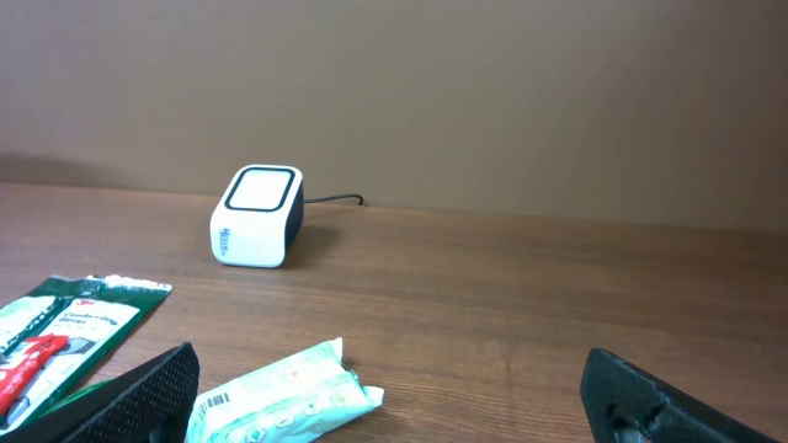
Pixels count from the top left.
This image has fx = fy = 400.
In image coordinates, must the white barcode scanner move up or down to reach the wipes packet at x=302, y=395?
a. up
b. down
b
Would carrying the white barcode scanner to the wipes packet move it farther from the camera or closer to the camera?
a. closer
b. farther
a
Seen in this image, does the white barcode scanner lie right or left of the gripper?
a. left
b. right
a
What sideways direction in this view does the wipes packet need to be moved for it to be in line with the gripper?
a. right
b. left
a
